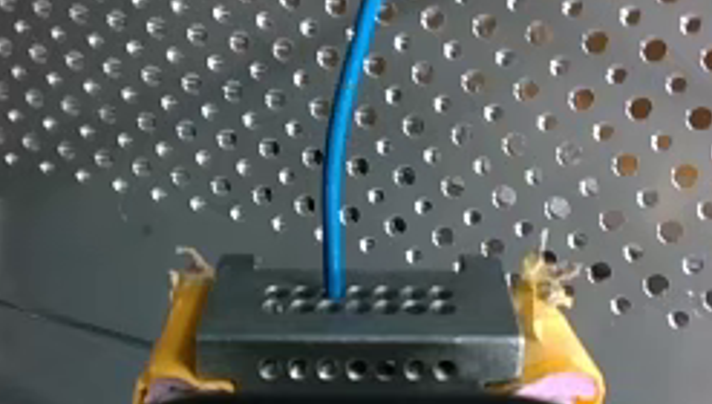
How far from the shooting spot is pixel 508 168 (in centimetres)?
32.6

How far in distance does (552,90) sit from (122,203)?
0.636 feet

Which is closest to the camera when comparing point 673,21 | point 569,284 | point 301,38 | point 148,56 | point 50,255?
point 673,21

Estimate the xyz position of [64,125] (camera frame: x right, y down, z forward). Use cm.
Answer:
(-13.2, -3.4, 39.5)

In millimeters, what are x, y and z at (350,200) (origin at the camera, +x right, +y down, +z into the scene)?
(-2, -1, 350)

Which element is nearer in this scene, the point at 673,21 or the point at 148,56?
the point at 673,21

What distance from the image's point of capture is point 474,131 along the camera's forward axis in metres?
0.329

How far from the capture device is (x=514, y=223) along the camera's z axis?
327mm

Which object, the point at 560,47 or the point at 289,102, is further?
the point at 289,102

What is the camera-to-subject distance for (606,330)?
31.8 centimetres

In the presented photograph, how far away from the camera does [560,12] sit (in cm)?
31.4

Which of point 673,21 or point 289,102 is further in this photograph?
point 289,102

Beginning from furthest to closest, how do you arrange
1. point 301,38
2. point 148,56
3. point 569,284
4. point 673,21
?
1. point 148,56
2. point 301,38
3. point 569,284
4. point 673,21

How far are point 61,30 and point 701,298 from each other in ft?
0.950

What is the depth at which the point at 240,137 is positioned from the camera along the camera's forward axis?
0.364m

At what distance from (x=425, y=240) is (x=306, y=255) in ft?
0.170

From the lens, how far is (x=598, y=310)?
0.318m

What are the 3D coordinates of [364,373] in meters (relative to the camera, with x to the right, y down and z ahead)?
(0.001, 0.023, 0.113)

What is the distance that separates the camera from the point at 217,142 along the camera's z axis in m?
0.368

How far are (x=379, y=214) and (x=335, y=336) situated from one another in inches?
9.28

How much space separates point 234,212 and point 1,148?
0.125 metres

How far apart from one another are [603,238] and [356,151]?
0.101 m

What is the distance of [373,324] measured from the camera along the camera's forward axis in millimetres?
112
